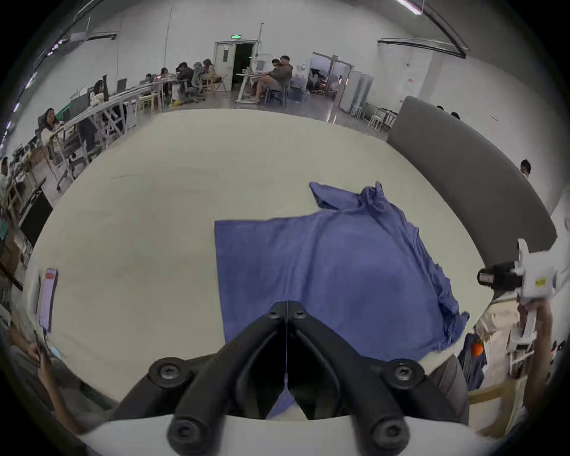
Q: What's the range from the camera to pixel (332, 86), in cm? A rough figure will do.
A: 550
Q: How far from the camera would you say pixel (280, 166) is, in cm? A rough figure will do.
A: 52
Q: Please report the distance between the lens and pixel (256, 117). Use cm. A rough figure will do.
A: 90
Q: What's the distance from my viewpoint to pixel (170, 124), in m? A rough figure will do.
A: 0.70
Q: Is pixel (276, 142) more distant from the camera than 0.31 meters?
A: Yes.
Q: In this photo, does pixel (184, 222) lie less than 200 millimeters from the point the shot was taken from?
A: No.
